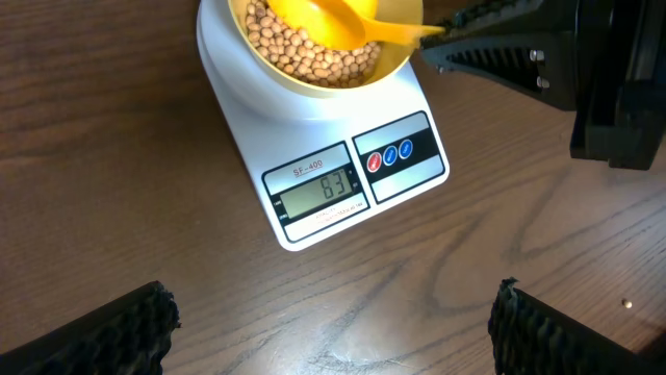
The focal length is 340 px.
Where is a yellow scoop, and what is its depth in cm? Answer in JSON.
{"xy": [340, 29], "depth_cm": 21.4}
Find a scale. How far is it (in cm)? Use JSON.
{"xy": [343, 154], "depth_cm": 25.4}
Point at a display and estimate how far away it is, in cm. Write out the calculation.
Position in the image: (325, 189)
Edge pixels: (284, 206), (348, 179)
Span in the image = sqrt((348 - 284)^2 + (206 - 179)^2) = 69 px
Actual span ≈ 5.1 cm
Depth = focal length * actual span / span in the image = 340 * 5.1 / 69 = 25.1 cm
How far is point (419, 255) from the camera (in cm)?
28.2
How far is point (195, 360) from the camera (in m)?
0.234
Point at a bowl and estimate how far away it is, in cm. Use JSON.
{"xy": [389, 64], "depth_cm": 22.0}
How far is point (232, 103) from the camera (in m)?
0.236
